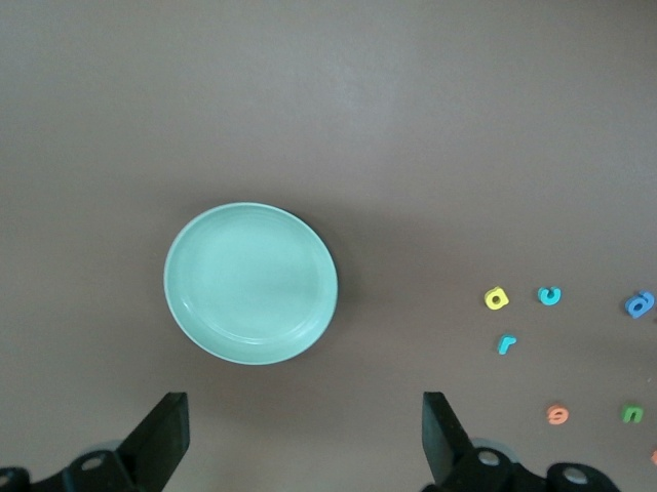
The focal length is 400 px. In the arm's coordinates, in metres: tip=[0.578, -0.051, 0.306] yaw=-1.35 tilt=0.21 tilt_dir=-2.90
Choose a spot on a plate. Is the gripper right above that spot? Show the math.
Plate: pixel (252, 277)
Spot straight below the gripper: (321, 225)
Gap right in the picture ≈ -0.084 m
Gap up in the picture ≈ -0.060 m
Picture right, in the arm's axes = (cos(yaw), sin(yaw)) = (cos(-1.35), sin(-1.35)) = (0.219, -0.976)
Picture up, in the arm's axes = (-sin(yaw), cos(yaw)) = (0.976, 0.219)
Move = gap right × picture right + gap up × picture up = -0.084 × (0.219, -0.976) + (-0.060) × (0.976, 0.219) = (-0.077, 0.069) m
New position = tip + move = (0.578, -0.051) + (-0.077, 0.069) = (0.501, 0.018) m
Length of the move = √((-0.077)² + 0.069²) = 0.103 m
Lined up (within 0.02 m)? 0.103 ≥ 0.02, so no
